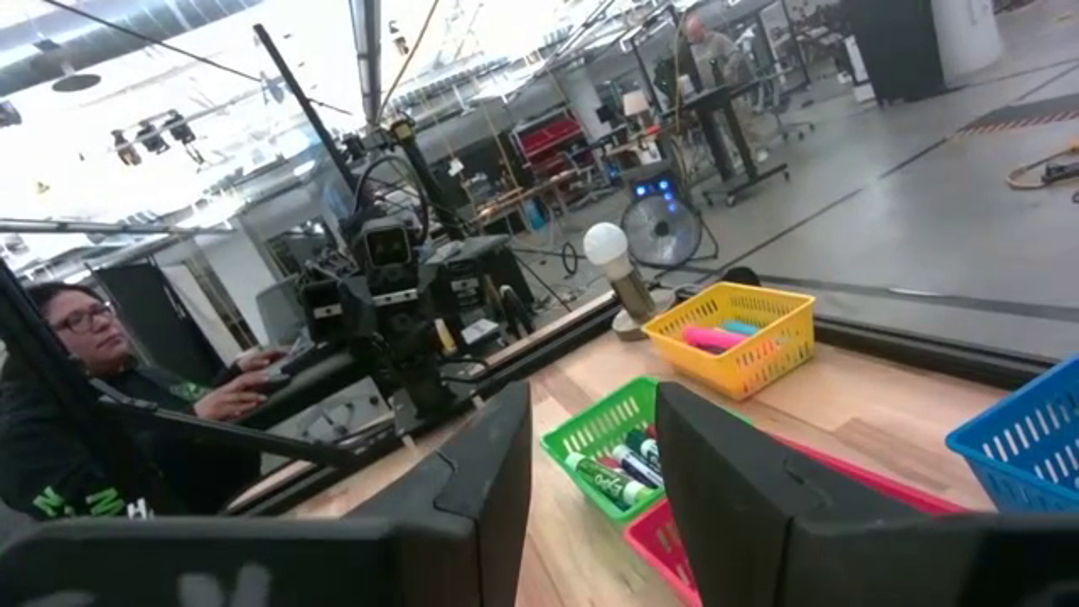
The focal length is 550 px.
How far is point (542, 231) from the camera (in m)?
4.539
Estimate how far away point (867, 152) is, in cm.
415.4
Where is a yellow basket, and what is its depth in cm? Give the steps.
Location: (739, 370)
Edge pixels: (679, 369), (809, 297)
Span in pixels = sqrt((809 - 679)^2 + (369 - 297)^2) = 149 px
Physical span ≈ 13.6 cm
Depth = focal length * physical span / span in pixels = 550 * 13.6 / 149 = 50.2 cm
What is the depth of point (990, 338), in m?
1.726
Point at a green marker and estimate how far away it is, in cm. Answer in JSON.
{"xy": [624, 489], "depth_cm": 39.9}
